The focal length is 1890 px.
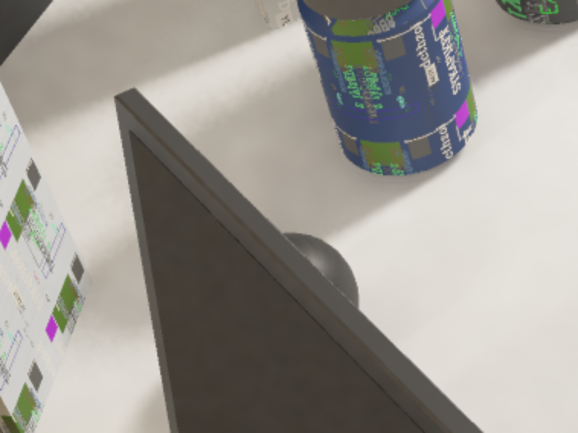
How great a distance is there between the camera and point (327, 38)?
32.16 inches

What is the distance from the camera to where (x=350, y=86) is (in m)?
0.833

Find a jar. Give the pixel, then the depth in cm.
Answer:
(385, 41), 80.9 cm

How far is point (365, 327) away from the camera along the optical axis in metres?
0.524

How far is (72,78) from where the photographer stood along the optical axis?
0.981m
